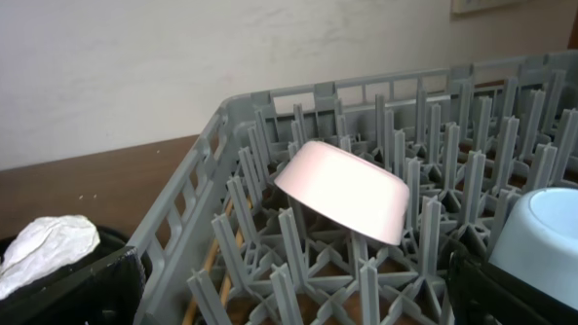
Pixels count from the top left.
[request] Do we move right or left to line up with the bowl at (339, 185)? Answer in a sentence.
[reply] For alignment with the bowl at (339, 185), the direction of travel is right.
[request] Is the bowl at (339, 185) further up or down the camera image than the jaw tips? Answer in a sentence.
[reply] The bowl at (339, 185) is further up in the camera image.
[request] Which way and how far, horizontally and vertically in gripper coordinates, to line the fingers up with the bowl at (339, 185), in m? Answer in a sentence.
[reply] In the gripper's own frame, pointing the fingers straight at the bowl at (339, 185) calls for a shift of 0.036 m to the right and 0.054 m down.
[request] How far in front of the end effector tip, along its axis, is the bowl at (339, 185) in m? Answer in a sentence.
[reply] The gripper's remaining advance to be level with the bowl at (339, 185) is 0.135 m.
